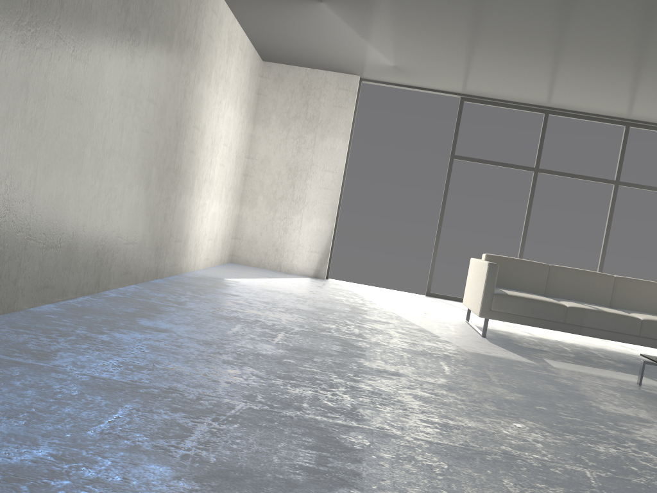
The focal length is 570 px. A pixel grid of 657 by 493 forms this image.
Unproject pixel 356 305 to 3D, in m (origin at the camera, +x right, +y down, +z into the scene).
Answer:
(0.25, 0.53, 5.12)

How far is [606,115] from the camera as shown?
675cm

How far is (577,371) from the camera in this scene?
3.73 m

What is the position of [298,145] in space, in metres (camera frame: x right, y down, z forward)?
(-0.36, -1.23, 6.94)

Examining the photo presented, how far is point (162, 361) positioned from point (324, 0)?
3.51 meters

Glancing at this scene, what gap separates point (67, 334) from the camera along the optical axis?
2527 mm

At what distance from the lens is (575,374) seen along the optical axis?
11.8 ft

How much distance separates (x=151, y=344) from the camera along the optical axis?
2.61 metres

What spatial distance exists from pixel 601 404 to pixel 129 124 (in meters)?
3.21

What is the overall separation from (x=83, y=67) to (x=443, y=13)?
286cm

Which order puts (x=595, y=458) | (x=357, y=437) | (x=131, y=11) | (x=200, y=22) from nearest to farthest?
(x=357, y=437)
(x=595, y=458)
(x=131, y=11)
(x=200, y=22)

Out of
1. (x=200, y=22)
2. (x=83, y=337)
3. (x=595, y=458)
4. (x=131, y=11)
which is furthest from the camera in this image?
(x=200, y=22)

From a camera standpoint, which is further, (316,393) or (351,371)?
(351,371)

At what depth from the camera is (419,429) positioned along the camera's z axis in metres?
2.06

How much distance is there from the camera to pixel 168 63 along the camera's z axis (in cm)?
411

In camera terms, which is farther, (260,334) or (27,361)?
(260,334)

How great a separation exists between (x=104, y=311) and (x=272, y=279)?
2945 millimetres

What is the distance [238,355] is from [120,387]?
76 cm

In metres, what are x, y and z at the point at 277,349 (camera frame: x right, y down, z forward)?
(-0.26, 0.53, 2.92)

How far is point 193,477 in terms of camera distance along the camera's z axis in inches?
55.9

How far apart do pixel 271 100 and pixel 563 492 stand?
5970 millimetres

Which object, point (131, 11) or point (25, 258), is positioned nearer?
point (25, 258)

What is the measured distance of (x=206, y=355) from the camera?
2580 mm
